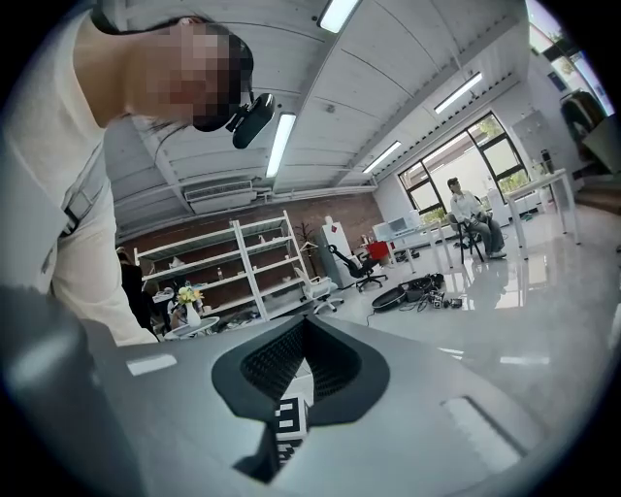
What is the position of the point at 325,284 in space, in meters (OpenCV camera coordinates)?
(0.249, 0.601, 2.124)

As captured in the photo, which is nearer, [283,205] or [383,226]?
[383,226]

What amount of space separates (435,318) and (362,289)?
1.63 m

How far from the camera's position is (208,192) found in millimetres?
2331

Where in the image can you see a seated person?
(470, 218)

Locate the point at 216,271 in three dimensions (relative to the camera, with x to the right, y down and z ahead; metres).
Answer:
(-1.851, 0.542, 2.654)

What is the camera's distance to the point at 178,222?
2542 mm

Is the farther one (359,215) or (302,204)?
(359,215)

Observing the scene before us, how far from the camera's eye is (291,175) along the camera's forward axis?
3.26 metres

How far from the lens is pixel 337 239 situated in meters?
3.31

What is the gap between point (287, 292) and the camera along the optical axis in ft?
10.28

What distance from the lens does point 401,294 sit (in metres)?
1.53

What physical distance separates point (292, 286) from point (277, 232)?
1308mm

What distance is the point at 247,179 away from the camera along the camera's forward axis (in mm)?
2753

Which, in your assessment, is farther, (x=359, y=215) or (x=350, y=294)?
(x=359, y=215)

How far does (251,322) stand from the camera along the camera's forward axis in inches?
92.66

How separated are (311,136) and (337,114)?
578 mm

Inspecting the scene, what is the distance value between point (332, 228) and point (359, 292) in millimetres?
1537
